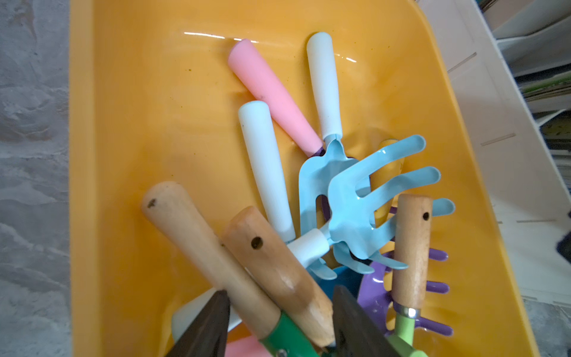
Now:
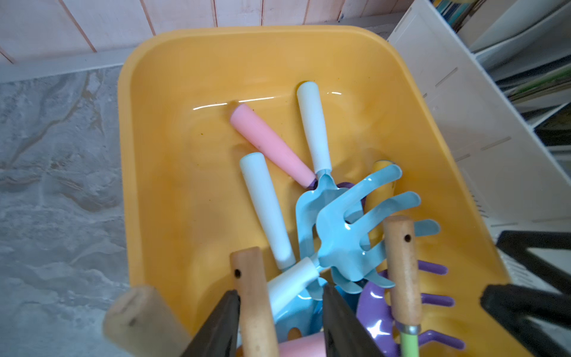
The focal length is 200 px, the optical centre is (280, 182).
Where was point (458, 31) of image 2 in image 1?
[484, 12]
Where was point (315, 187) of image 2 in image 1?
[322, 154]
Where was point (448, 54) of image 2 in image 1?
[470, 36]
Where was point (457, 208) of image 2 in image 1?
[466, 196]
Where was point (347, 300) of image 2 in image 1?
[348, 286]
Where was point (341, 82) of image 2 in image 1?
[356, 47]
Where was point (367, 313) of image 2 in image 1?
[371, 301]
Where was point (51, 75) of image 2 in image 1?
out of view
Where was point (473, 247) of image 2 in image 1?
[478, 237]
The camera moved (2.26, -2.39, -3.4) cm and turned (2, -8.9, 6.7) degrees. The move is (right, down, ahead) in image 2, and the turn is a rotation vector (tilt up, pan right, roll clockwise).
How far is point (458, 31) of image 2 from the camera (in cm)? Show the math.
Same point in image 1: (484, 12)
Lens distortion: small, but non-square pixels can throw off triangulation
Estimated depth ≈ 19.1 cm
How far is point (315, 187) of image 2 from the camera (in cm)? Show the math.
Same point in image 1: (322, 154)
Lens distortion: small
Without the rotation = (322, 154) rotated by (-2, 8.9, -6.7) degrees = (352, 153)
Shift in x = 352 − 315 = 37 px
Pixels from centre = 352 − 280 = 72 px
Depth = (focal length × move right − pixels from centre × move ahead) ÷ shift = (200 × 2.26 − 72 × (-3.4)) ÷ 37 = (452 − (-244.8)) ÷ 37 = 696.8 ÷ 37 = 18.8 cm
